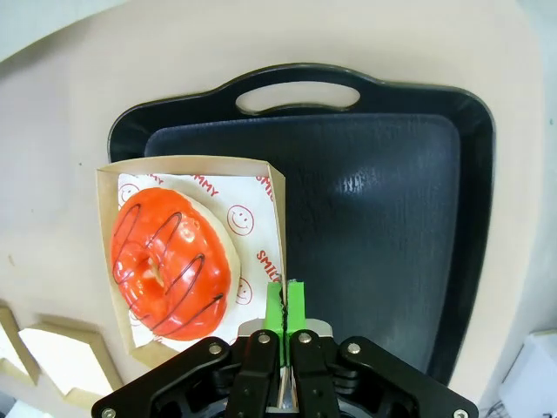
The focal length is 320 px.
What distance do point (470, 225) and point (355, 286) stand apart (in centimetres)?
10.8

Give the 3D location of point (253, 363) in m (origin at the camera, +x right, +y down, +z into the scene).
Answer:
(-0.008, 0.045, 0.089)

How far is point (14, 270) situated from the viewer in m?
0.297

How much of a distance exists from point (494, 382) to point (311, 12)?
2108 mm

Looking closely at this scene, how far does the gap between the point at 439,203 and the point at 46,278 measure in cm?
41.2

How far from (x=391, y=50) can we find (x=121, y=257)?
0.757ft

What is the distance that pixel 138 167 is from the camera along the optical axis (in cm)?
17.6

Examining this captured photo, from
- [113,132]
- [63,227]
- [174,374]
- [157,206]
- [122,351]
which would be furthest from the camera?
[122,351]

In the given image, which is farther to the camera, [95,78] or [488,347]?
[488,347]

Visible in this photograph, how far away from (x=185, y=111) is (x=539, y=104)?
0.297 m

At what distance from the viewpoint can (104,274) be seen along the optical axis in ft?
0.919

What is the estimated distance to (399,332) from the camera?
0.876 feet

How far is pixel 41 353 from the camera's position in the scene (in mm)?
301

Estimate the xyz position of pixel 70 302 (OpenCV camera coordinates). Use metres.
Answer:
(-0.240, 0.099, 0.298)

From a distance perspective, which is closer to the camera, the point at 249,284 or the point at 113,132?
the point at 249,284

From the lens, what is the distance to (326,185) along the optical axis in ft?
0.764

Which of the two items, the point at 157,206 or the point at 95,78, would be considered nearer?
the point at 157,206

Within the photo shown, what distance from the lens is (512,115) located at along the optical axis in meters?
0.205

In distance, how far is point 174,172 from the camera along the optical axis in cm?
17.4

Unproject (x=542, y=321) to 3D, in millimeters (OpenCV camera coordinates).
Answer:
(1478, 594, 1255)

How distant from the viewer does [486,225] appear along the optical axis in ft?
0.674

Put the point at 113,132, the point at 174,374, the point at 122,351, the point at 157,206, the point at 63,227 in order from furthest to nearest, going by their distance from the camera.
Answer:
the point at 122,351, the point at 63,227, the point at 113,132, the point at 157,206, the point at 174,374

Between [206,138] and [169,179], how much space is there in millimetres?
66
